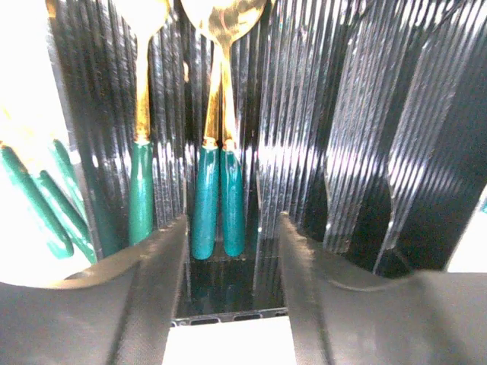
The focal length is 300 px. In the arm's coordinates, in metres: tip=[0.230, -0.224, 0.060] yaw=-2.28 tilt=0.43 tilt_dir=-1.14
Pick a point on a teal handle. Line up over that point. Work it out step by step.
Teal handle: pixel (203, 228)
Where the gripper would land: (223, 186)
Offset right in the image: about -0.013 m
Offset up in the image: about -0.027 m
Image right, in the arm's axes = (cos(yaw), sin(yaw)) = (cos(-2.28), sin(-2.28)) = (-0.651, -0.759)
Image up, in the arm's axes = (-sin(yaw), cos(yaw)) = (0.759, -0.651)
Move = offset right * image right + offset up * image up = -0.013 * (-0.651, -0.759) + (-0.027) * (0.759, -0.651) = (-0.012, 0.027) m
New position = tip + move = (0.230, -0.224) + (-0.012, 0.027) = (0.218, -0.197) m
Length of the move = sqrt((-0.012)^2 + 0.027^2) = 0.030 m
Lined up before moving (within 0.02 m)? 0.030 >= 0.02, so no
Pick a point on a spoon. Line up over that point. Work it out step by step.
Spoon: pixel (146, 15)
Where the gripper would land: (223, 186)
Offset right in the image: about -0.032 m
Offset up in the image: about 0.090 m
Image right, in the arm's axes = (cos(yaw), sin(yaw)) = (cos(-2.28), sin(-2.28)) = (-0.651, -0.759)
Image up, in the arm's axes = (-sin(yaw), cos(yaw)) = (0.759, -0.651)
Move = offset right * image right + offset up * image up = -0.032 * (-0.651, -0.759) + 0.090 * (0.759, -0.651) = (0.089, -0.034) m
New position = tip + move = (0.230, -0.224) + (0.089, -0.034) = (0.319, -0.258) m
Length of the move = sqrt(0.089^2 + (-0.034)^2) = 0.095 m
Lined up before moving (within 0.02 m)? 0.095 >= 0.02, so no
